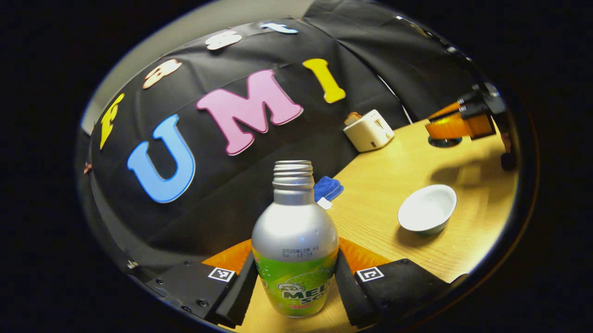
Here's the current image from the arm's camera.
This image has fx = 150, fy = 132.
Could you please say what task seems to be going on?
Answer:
The gripper seems to be grasping a silver and green bottle.
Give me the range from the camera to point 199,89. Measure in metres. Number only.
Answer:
0.407
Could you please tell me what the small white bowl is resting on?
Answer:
The wooden table
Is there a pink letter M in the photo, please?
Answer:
Yes, there is
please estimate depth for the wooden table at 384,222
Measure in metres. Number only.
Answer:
0.199
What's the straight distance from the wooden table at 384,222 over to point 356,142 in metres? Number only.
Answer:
0.508
